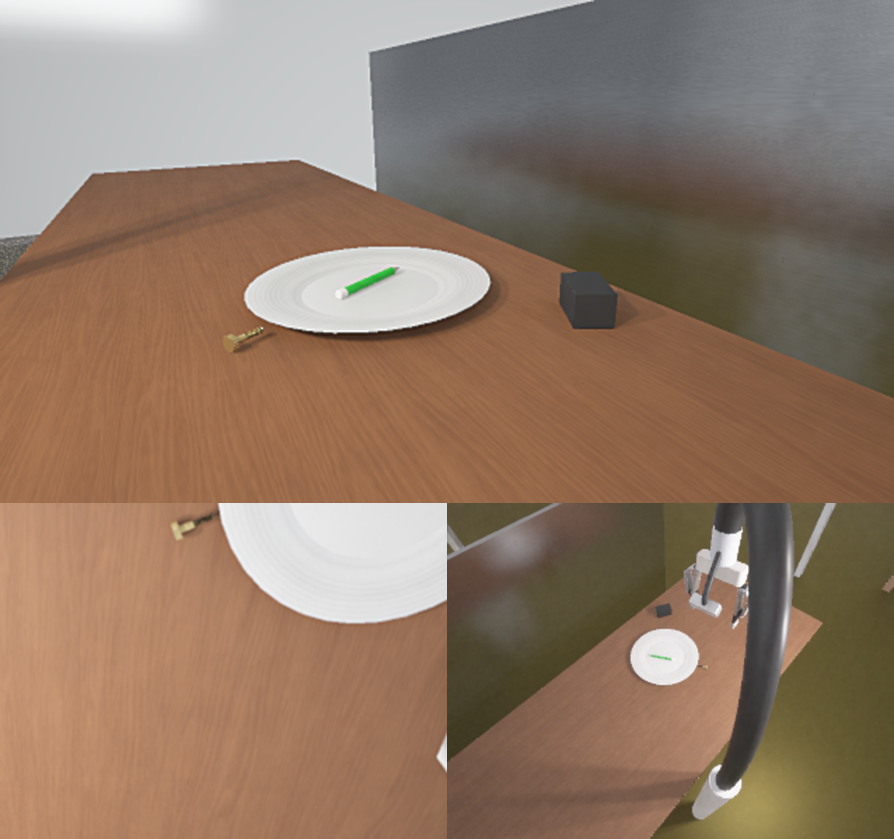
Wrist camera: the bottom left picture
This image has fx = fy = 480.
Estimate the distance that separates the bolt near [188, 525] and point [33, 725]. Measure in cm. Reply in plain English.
I'd say 24.9cm.
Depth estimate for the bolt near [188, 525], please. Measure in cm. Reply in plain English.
Looks like 37.6cm.
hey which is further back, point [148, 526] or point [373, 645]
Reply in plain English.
It's point [373, 645].
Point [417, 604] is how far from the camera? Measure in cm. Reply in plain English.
It's roughly 43.0cm from the lens.
